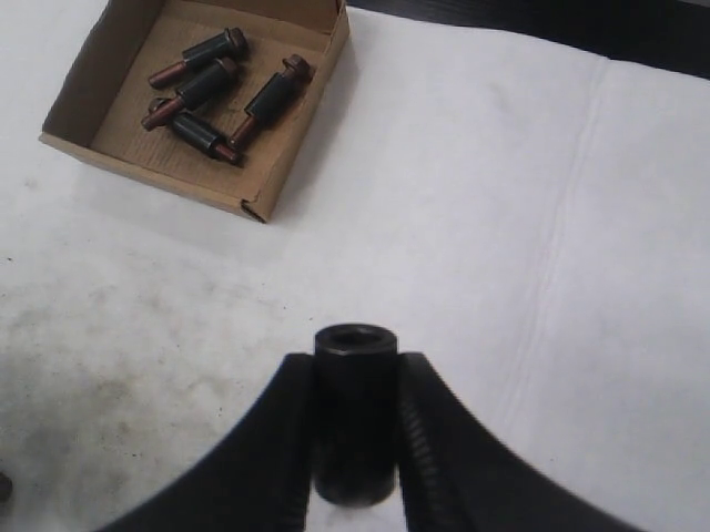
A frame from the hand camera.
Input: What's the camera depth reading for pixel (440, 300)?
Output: That's 31.6 cm.
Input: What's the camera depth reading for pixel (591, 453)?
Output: That's 28.3 cm.
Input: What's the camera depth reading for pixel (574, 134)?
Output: That's 32.8 cm.
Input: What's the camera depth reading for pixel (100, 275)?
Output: That's 35.9 cm.
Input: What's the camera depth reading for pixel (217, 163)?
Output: That's 36.5 cm.
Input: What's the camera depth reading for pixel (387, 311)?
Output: That's 32.0 cm.
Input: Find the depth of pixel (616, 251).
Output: The camera is 30.7 cm from pixel (616, 251).
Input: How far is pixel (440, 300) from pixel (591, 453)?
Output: Estimated: 10.9 cm.
